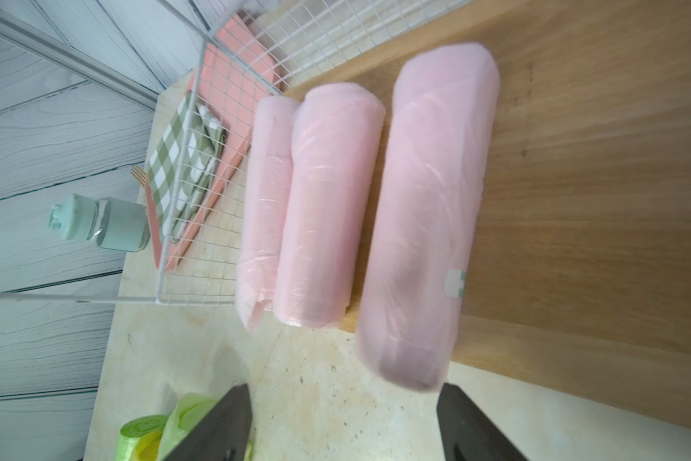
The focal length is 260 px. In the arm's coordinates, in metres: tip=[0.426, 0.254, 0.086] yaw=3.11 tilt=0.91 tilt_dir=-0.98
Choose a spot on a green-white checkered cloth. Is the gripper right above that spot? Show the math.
Green-white checkered cloth: at (205, 146)
Spot straight below the gripper: (369, 382)
Error right in the picture ≈ -0.250 m
Error up in the picture ≈ 0.206 m
Picture right, in the arm's axes = (cos(yaw), sin(yaw)) = (cos(3.11), sin(3.11)) = (-1.000, 0.032)
Picture up, in the arm's axes = (-sin(yaw), cos(yaw)) = (-0.032, -1.000)
Move = error right · picture right + error up · picture up = -0.250 · (-1.000, 0.032) + 0.206 · (-0.032, -1.000) = (0.243, -0.214) m
New position = tip + move = (0.426, 0.254) + (0.243, -0.214) = (0.669, 0.040) m
Length of the move = √(0.243² + (-0.214)²) = 0.324 m
Lined up (within 0.02 m)? 0.324 ≥ 0.02, so no
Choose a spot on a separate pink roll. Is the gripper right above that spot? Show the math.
Separate pink roll: at (445, 93)
Spot straight below the gripper: (369, 382)
Error right in the picture ≈ 0.040 m
Error up in the picture ≈ 0.107 m
Picture right, in the arm's axes = (cos(yaw), sin(yaw)) = (cos(3.11), sin(3.11)) = (-1.000, 0.032)
Picture up, in the arm's axes = (-sin(yaw), cos(yaw)) = (-0.032, -1.000)
Move = error right · picture right + error up · picture up = 0.040 · (-1.000, 0.032) + 0.107 · (-0.032, -1.000) = (-0.043, -0.106) m
New position = tip + move = (0.426, 0.254) + (-0.043, -0.106) = (0.383, 0.148) m
Length of the move = √((-0.043)² + (-0.106)²) = 0.114 m
Lined up (within 0.02 m)? 0.114 ≥ 0.02, so no
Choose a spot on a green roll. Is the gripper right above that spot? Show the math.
Green roll: at (140, 434)
Spot straight below the gripper: (369, 382)
Error right in the picture ≈ -0.300 m
Error up in the picture ≈ -0.096 m
Picture right, in the arm's axes = (cos(yaw), sin(yaw)) = (cos(3.11), sin(3.11)) = (-1.000, 0.032)
Picture up, in the arm's axes = (-sin(yaw), cos(yaw)) = (-0.032, -1.000)
Move = error right · picture right + error up · picture up = -0.300 · (-1.000, 0.032) + (-0.096) · (-0.032, -1.000) = (0.303, 0.086) m
New position = tip + move = (0.426, 0.254) + (0.303, 0.086) = (0.729, 0.340) m
Length of the move = √(0.303² + 0.086²) = 0.315 m
Lined up (within 0.02 m)? 0.315 ≥ 0.02, so no
